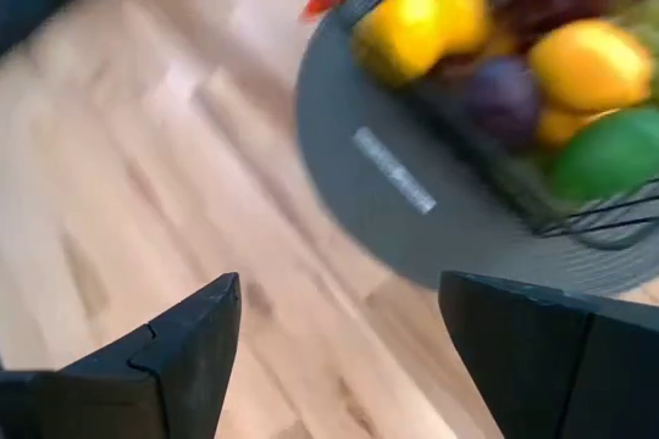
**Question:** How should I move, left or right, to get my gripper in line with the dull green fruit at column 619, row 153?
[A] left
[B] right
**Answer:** B

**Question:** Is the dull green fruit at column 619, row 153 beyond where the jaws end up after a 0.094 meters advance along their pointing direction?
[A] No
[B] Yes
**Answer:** B

